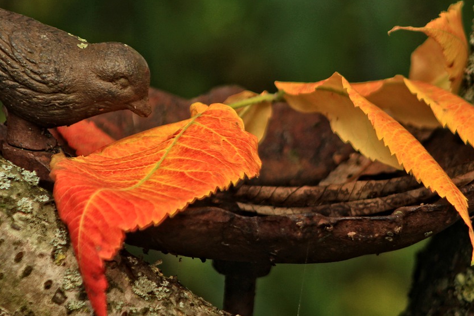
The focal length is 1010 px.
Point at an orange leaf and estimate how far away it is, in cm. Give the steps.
Position in the image: (145, 186)
Edge pixels: (71, 241), (237, 116)
Span in pixels = √((237 − 71)² + (241 − 116)²) = 208 px
Actual span ≈ 5.2 cm
Depth = focal length × actual span ÷ span in pixels = 1010 × 5.2 ÷ 208 = 25.2 cm
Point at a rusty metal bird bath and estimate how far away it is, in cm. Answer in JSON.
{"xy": [295, 201], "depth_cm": 30.0}
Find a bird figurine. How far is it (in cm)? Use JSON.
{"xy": [48, 64], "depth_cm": 26.7}
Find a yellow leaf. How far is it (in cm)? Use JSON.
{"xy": [375, 136], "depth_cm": 29.8}
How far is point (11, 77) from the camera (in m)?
0.265
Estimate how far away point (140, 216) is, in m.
0.238
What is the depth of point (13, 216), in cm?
25.5
